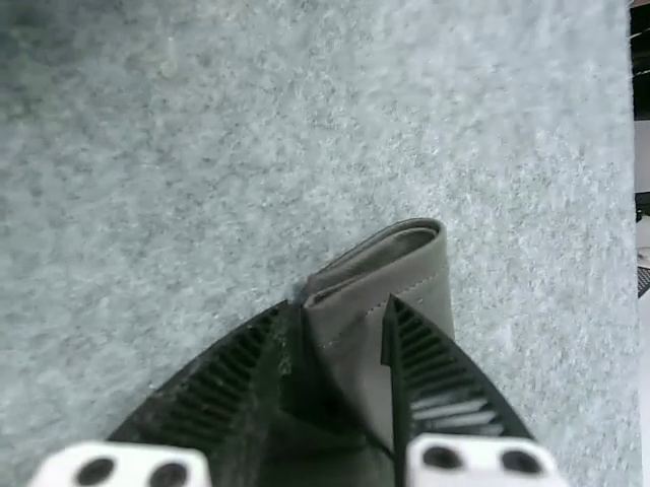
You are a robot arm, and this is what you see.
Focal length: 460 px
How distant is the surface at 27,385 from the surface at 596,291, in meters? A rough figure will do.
Close to 0.23 meters.
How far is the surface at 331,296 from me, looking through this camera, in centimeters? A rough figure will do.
About 13 centimeters.
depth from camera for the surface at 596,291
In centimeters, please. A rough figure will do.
I'd estimate 22 centimeters.
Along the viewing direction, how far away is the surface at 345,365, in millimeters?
Estimated at 134 millimeters.
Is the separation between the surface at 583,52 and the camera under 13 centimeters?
No
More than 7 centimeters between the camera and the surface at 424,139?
Yes
